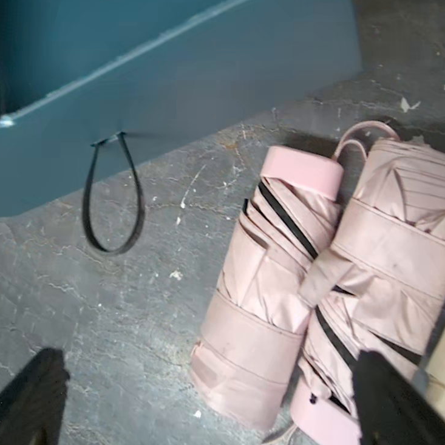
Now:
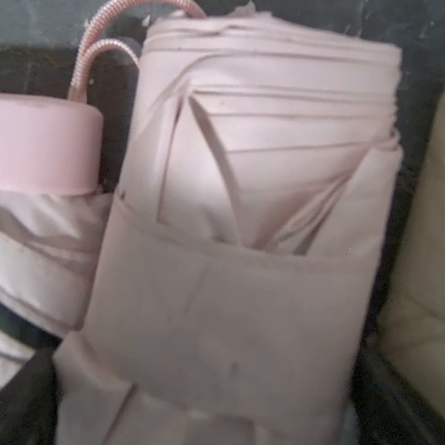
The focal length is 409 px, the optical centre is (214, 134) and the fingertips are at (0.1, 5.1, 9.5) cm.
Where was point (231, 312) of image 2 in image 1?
[398, 244]
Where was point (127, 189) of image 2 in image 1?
[360, 196]
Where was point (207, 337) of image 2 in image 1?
[386, 252]
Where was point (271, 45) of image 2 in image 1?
[429, 158]
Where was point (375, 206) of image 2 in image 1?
out of view
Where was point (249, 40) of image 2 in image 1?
[420, 154]
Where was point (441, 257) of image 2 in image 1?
out of view
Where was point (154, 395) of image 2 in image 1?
[363, 268]
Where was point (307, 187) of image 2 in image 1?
[433, 210]
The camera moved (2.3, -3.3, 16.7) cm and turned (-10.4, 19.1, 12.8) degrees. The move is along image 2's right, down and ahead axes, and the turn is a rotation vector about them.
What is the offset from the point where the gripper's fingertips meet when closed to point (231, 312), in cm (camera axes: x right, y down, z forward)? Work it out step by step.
Same point in image 1: (398, 244)
Lens distortion: small
With the camera's turn undone = (398, 244) rotated by (10.4, -19.1, -12.8) degrees = (258, 137)
Disparity in y = 137 - 312 = -175 px
Pixels from centre = 137 - 134 = 3 px
Depth = (focal length × move down - pixels from centre × move ahead) / disparity = (409 × (-3.3) - 3 × 16.7) / (-175) = (-1349.7 - 50.1) / (-175) = -1399.8 / (-175) = 8.0 cm
Right of the camera ≈ 0.3 cm
Down from the camera ≈ 3.3 cm
Offset = (right, down, depth) - fingertips = (0.3, 3.3, 8.0) - (0.1, 5.1, 9.5) = (0.2, -1.8, -1.5) cm
If I closed now, would that point be between the fingertips? no
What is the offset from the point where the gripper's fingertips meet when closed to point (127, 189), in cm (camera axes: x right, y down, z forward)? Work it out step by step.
Same point in image 1: (360, 196)
Lens distortion: small
With the camera's turn undone = (360, 196) rotated by (10.4, -19.1, -12.8) degrees = (219, 103)
Disparity in x = 219 - 127 = 92 px
Pixels from centre = 219 - 214 = 5 px
Depth = (focal length × move right - pixels from centre × move ahead) / disparity = (409 × 2.3 - 5 × 16.7) / 92 = (940.7 - 83.5) / 92 = 857.2 / 92 = 9.3 cm
Right of the camera = (x - centre x) × depth / focal length = (127 - 214) × 9.3 / 409 = -2.0 cm
Down from the camera = (y - centre y) × depth / focal length = (189 - 134) × 9.3 / 409 = 1.3 cm
Offset = (right, down, depth) - fingertips = (-2.0, 1.3, 9.3) - (0.1, 5.1, 9.5) = (-2.1, -3.8, -0.2) cm
If I closed now, would that point be between the fingertips? no
